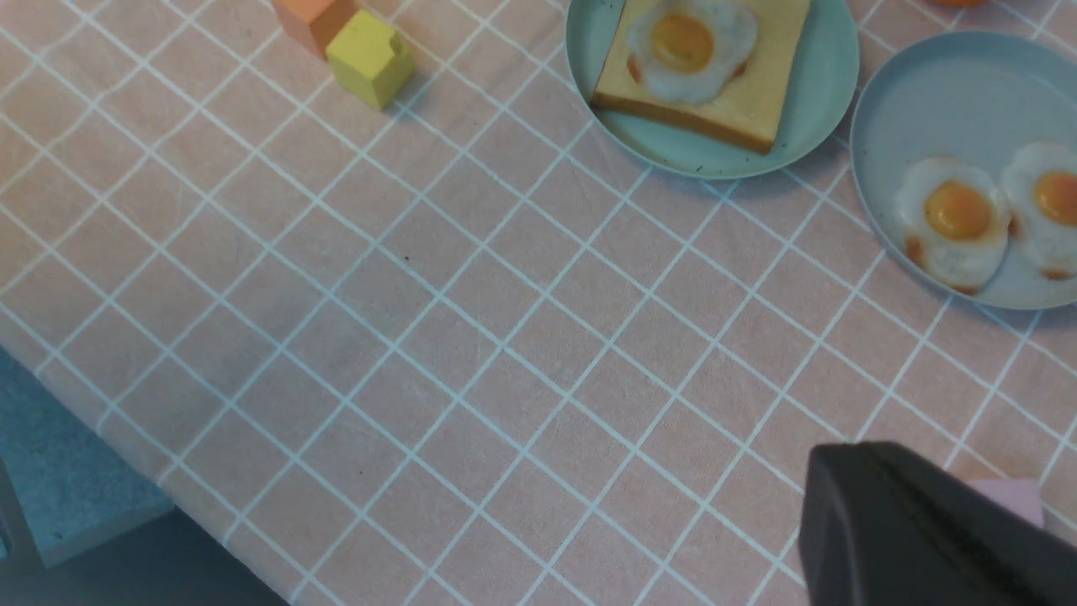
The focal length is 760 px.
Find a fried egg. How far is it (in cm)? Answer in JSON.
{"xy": [690, 43], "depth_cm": 47.3}
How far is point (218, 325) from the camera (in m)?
0.439
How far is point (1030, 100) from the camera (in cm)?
50.7
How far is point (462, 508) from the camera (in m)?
0.418
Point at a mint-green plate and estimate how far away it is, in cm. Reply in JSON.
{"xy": [690, 154], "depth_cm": 48.3}
